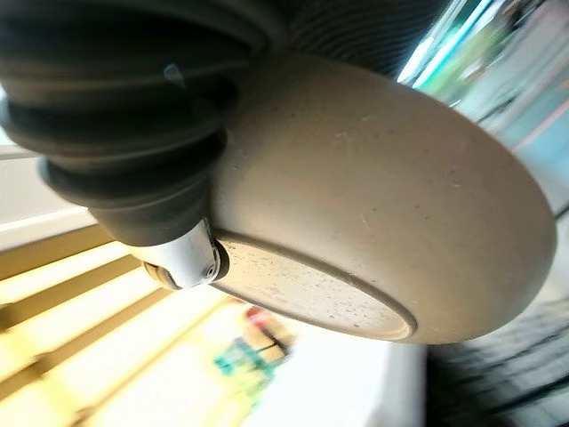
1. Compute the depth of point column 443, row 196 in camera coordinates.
about 3.3 in
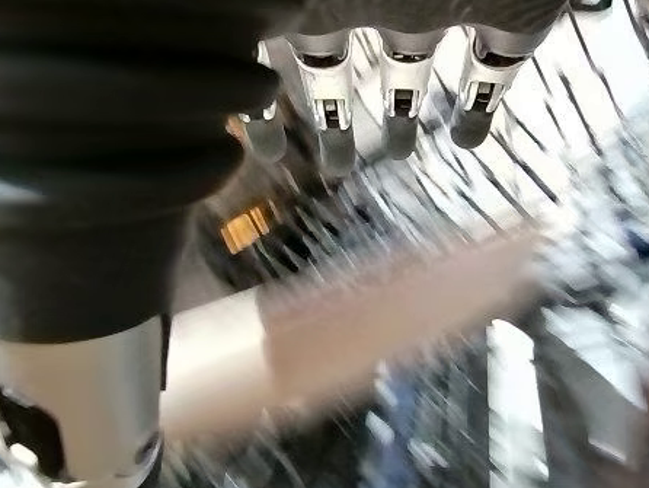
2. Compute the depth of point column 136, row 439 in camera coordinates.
about 3.5 in
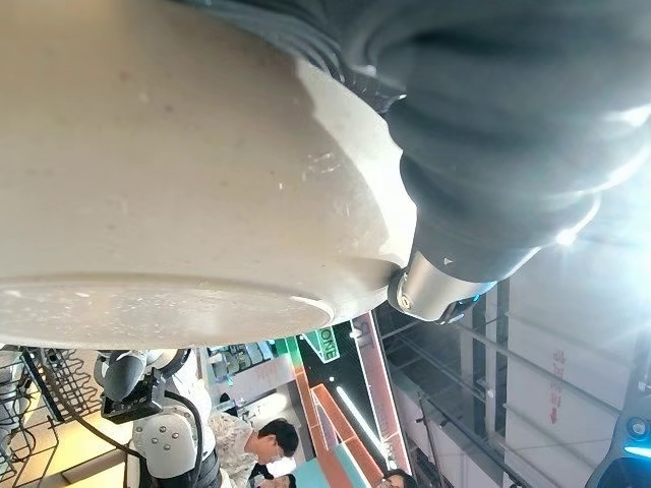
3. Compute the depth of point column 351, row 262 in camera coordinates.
about 4.5 in
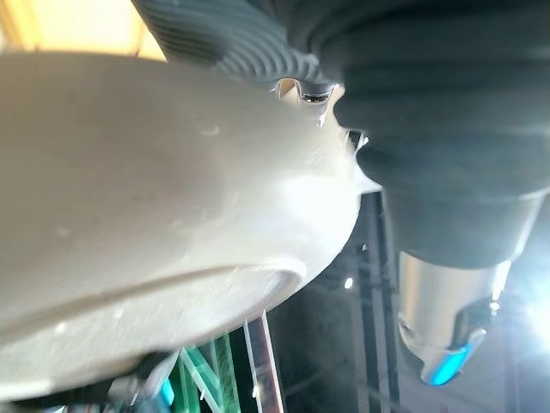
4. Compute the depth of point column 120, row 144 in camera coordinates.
about 3.0 in
